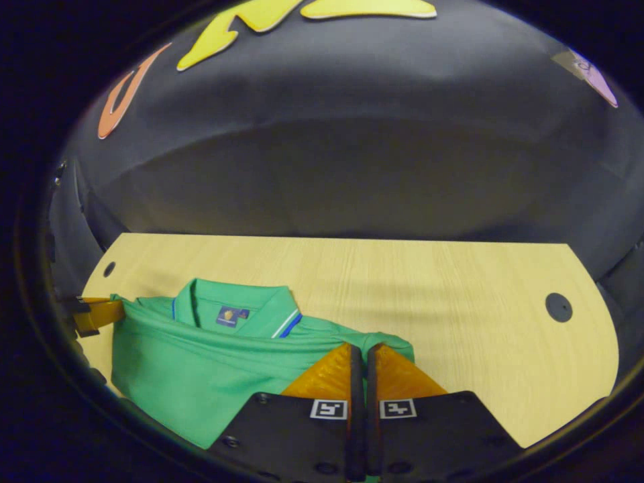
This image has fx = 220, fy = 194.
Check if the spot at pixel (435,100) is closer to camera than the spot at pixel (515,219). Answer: Yes
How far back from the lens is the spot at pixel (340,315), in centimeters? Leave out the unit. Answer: 18.6
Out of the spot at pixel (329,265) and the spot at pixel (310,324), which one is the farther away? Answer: spot at pixel (329,265)
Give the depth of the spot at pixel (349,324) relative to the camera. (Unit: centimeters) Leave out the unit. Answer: 17.7
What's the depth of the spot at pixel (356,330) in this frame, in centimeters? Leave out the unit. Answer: 17.0
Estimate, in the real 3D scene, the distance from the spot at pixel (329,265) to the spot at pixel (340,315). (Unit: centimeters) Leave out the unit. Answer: 7.3
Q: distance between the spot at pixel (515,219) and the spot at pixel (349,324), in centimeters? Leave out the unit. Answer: 27.4
